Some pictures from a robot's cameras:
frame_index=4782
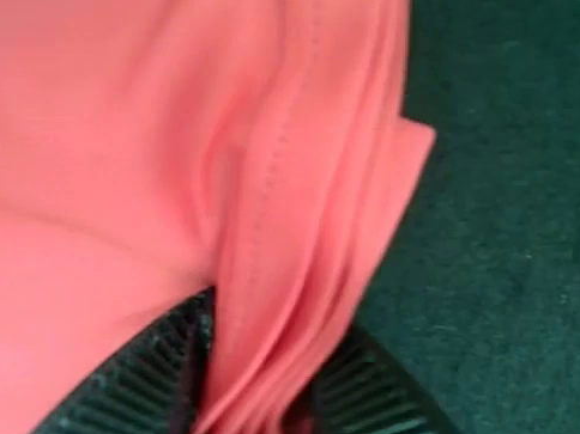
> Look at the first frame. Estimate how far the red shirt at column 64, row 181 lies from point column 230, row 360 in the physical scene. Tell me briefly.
Roughly 5.3 centimeters.
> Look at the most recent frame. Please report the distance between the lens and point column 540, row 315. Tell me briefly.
It's about 13.1 centimeters away.
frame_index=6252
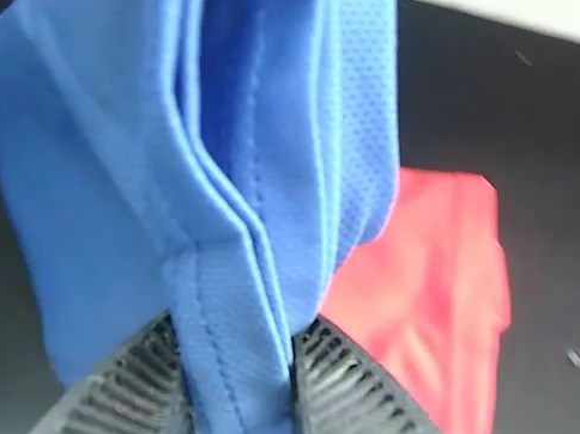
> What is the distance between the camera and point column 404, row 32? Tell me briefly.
About 40.4 centimeters from the camera.
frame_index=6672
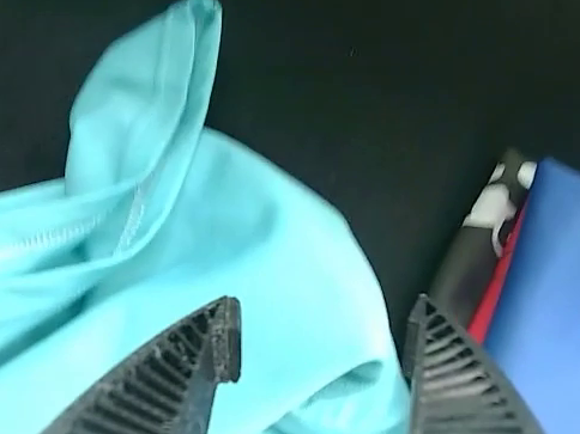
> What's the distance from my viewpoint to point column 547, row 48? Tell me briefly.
It's 33.0 centimeters away.
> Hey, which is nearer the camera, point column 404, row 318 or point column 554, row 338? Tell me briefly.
Point column 554, row 338 sits closer.
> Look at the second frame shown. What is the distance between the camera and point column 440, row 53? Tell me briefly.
Somewhere near 40.8 centimeters.
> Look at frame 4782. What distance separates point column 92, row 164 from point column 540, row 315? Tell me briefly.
My estimate is 10.8 centimeters.
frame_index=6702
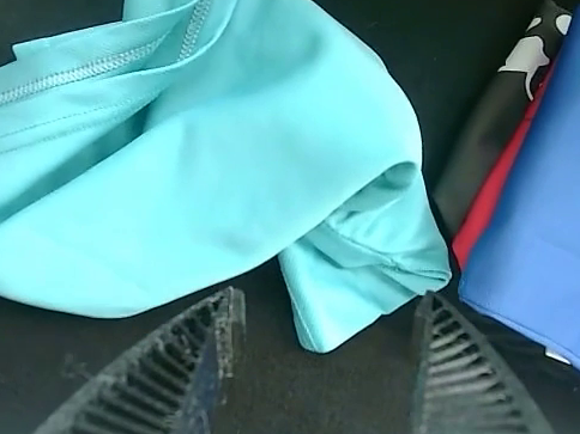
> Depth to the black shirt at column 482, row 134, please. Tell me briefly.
It's 28.9 centimeters away.
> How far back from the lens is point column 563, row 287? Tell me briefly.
Maybe 25.1 centimeters.
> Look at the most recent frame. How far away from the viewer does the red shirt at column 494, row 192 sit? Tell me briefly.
About 27.2 centimeters.
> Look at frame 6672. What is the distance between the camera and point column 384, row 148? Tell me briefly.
29.7 centimeters, roughly.
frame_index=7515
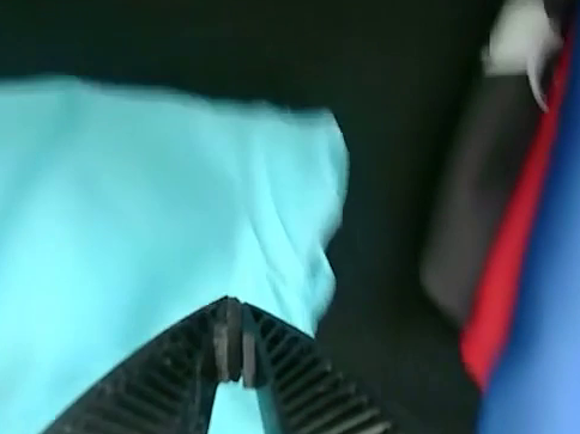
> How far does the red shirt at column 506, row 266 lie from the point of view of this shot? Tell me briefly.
Around 18.1 centimeters.
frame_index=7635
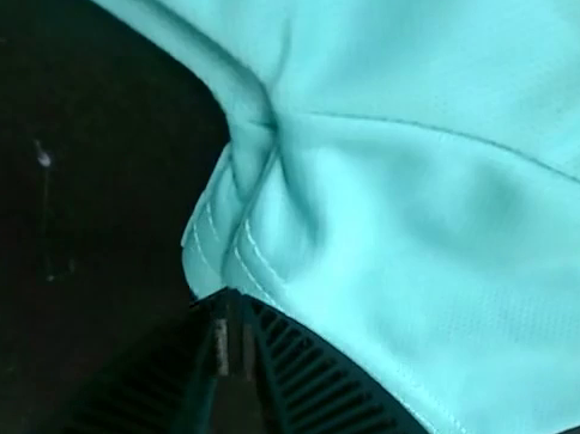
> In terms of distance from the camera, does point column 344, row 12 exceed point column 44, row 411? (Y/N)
N
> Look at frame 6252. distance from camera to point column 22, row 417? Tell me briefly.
Maybe 26.4 centimeters.
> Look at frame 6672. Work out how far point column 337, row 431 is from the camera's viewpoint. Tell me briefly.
Depth: 23.5 centimeters.
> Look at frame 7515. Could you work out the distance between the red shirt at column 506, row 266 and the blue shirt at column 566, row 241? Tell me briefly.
2.3 centimeters
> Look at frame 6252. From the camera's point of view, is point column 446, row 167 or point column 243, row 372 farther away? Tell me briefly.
Point column 446, row 167, I'd say.
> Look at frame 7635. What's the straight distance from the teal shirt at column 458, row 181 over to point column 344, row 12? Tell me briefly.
Somewhere around 4.5 centimeters.
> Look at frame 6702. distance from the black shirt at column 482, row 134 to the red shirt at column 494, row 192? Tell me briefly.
Looks like 3.6 centimeters.
